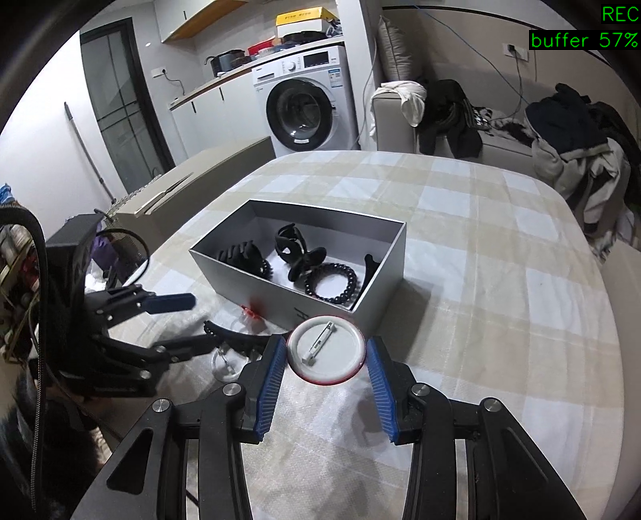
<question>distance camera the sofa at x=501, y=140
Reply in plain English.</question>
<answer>I'd say 0.783 m.</answer>
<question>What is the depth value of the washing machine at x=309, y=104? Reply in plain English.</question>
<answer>I'd estimate 1.205 m.</answer>
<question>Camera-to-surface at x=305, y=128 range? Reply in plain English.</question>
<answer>I'd say 1.305 m.</answer>
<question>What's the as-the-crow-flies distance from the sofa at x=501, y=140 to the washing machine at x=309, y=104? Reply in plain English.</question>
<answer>Just about 1.074 m.</answer>
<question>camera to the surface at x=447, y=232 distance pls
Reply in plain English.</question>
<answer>I'd say 0.272 m.</answer>
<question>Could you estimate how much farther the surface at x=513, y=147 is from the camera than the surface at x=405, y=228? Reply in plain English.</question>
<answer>Depth difference is 0.545 m.</answer>
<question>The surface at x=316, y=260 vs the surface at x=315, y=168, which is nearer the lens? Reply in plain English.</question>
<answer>The surface at x=316, y=260 is the nearer one.</answer>
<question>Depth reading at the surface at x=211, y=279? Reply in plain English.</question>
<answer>Around 0.240 m.</answer>
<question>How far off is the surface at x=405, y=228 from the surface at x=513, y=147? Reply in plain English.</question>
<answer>Close to 1.067 m.</answer>
